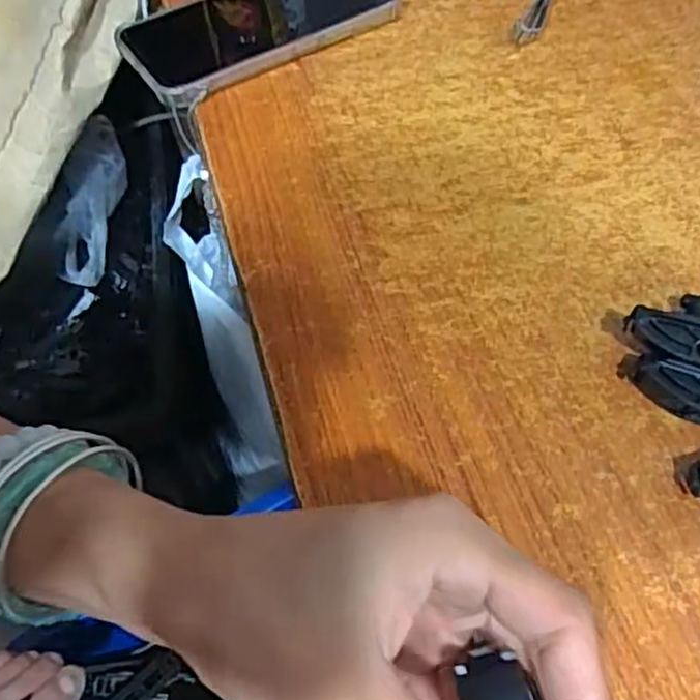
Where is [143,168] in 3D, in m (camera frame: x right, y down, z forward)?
(-0.246, -0.221, 0.876)

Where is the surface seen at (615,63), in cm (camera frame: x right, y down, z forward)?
(16.4, -17.5, 41.0)

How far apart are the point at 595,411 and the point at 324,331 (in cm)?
12.3

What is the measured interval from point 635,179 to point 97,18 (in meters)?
0.532

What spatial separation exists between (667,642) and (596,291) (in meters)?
0.154

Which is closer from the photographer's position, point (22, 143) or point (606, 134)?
point (606, 134)

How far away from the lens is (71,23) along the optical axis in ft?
2.022

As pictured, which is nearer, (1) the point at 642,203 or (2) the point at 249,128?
(1) the point at 642,203

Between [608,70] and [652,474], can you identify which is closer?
[652,474]

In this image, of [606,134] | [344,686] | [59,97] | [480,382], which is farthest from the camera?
[59,97]

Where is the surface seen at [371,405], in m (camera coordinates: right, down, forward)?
(0.010, 0.023, 0.290)

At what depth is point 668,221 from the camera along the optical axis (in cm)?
33.5

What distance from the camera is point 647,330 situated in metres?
0.274

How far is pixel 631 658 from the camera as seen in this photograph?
0.226 m

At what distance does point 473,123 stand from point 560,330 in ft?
0.484

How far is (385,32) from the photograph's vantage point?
44.2cm

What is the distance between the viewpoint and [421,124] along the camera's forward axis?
390 mm

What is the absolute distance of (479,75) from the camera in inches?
16.28

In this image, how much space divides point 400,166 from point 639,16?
212 millimetres

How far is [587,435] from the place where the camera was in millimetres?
274

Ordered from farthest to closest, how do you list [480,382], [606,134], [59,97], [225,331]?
[225,331] → [59,97] → [606,134] → [480,382]

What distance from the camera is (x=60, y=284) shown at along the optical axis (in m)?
0.776

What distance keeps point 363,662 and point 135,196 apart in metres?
0.819
